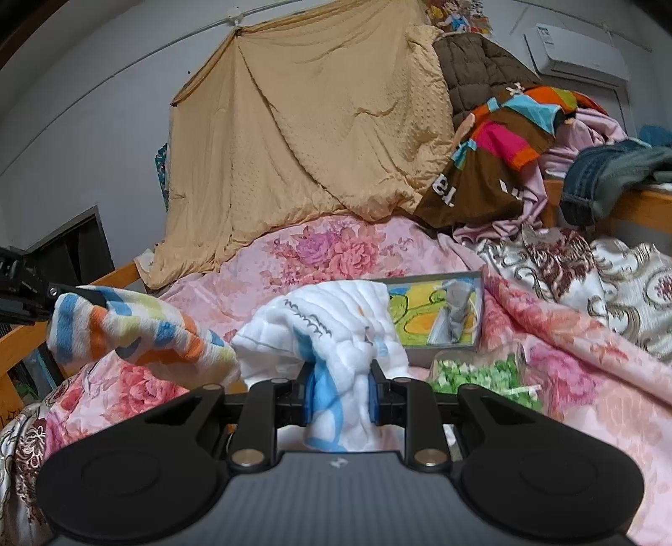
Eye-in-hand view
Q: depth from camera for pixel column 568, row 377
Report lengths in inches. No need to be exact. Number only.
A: 10
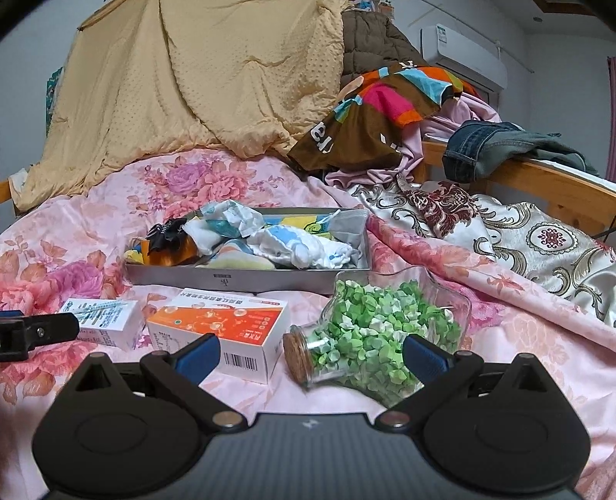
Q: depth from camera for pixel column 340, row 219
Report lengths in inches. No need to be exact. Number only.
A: 16
